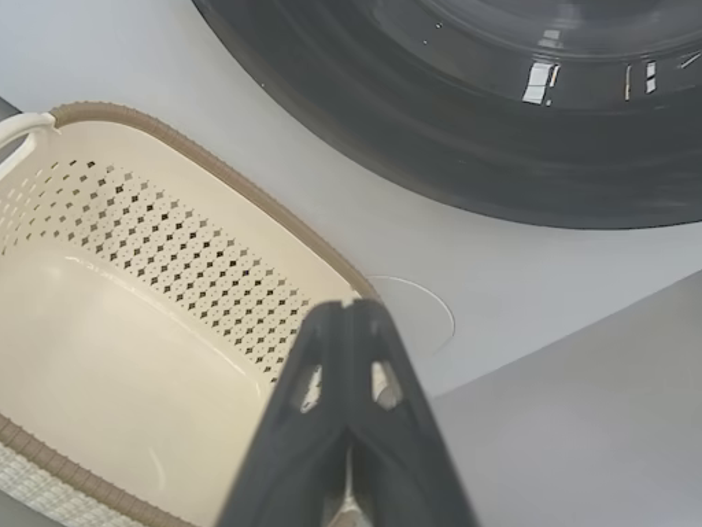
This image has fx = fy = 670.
- Tell which is farther away: point (521, 494) or point (114, 95).
= point (521, 494)
- camera to point (588, 3) distance pls
Report lengths in centimeters.
= 35.1
- Range to point (52, 30)? Report lengths in centimeters.
= 43.8
